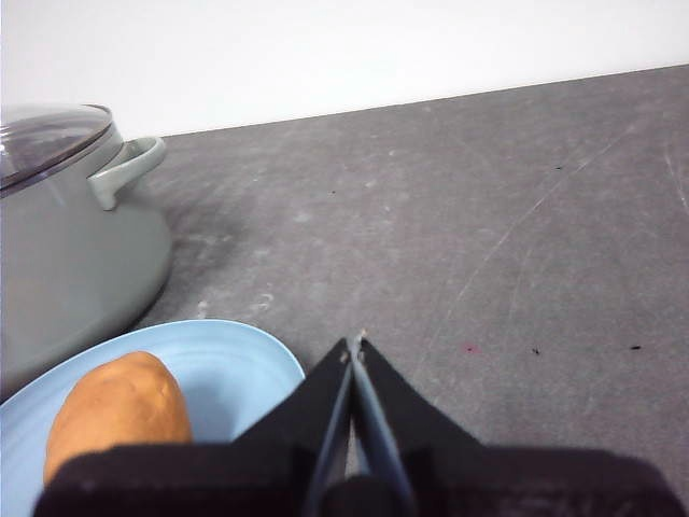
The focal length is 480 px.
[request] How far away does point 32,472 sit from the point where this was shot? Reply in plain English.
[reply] Point 32,472 is at a depth of 26.8 centimetres.
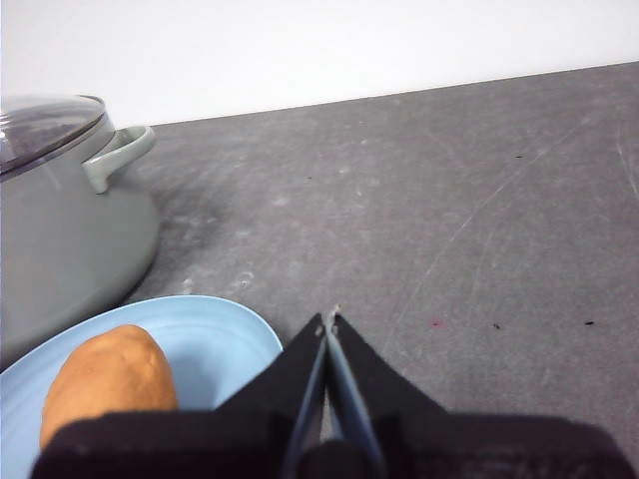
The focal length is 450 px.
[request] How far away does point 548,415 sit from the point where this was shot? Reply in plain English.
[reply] Point 548,415 is at a depth of 22.7 centimetres.
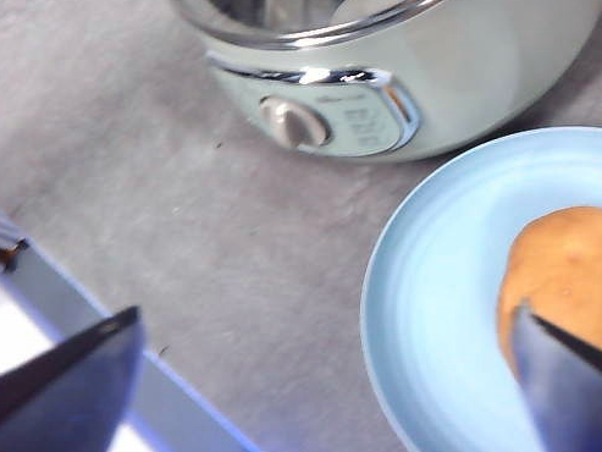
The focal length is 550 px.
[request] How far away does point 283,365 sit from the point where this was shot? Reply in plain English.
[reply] Point 283,365 is at a depth of 34.5 centimetres.
